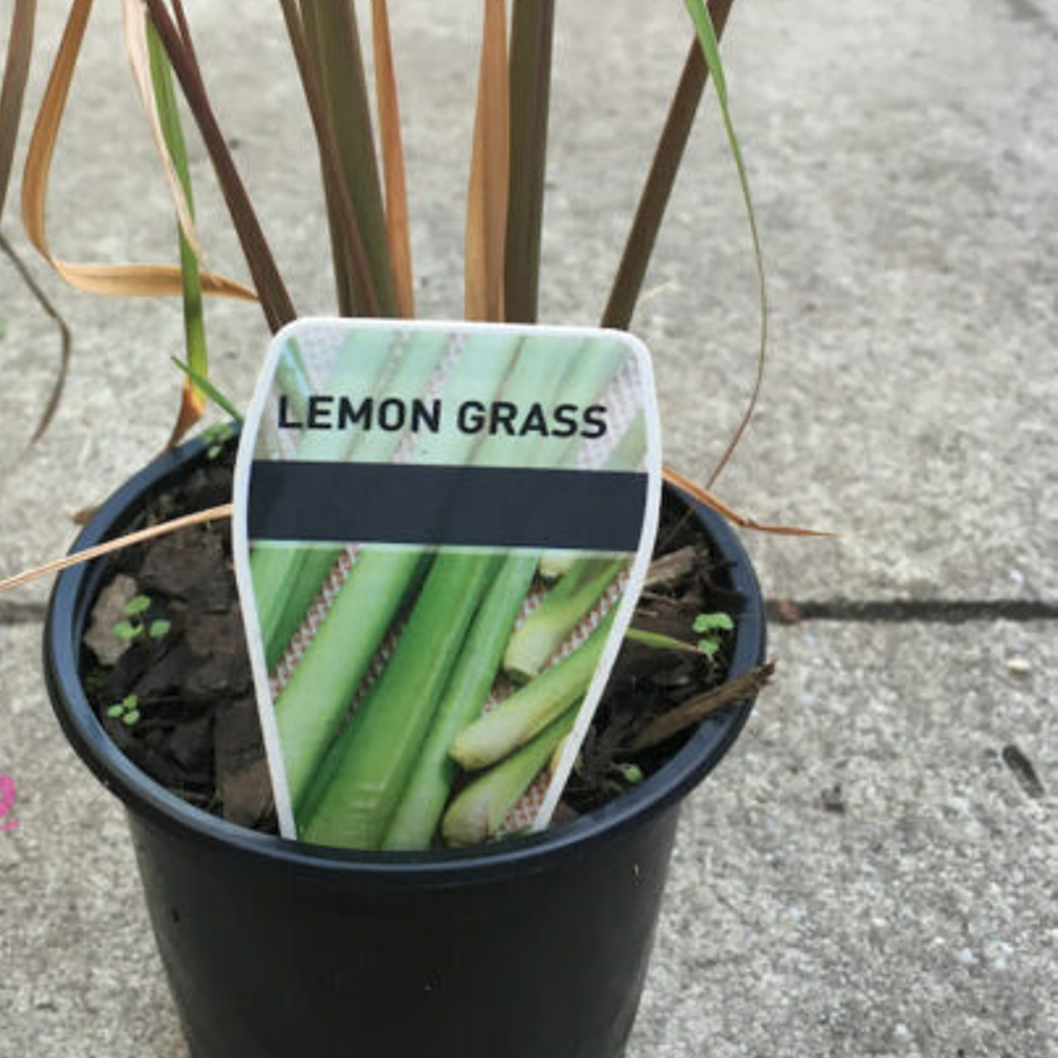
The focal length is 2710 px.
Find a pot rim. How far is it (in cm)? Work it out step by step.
Location: (371, 862)
Edge pixels: (51, 694), (718, 757)
Span in pixels = √((718 − 51)² + (757 − 694)²) = 670 px
Physical span ≈ 13.2 cm
Depth = focal length × physical span ÷ span in pixels = 2710 × 13.2 ÷ 670 = 53.4 cm
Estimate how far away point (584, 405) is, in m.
0.501
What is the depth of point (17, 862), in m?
0.679
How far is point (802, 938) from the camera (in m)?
0.651
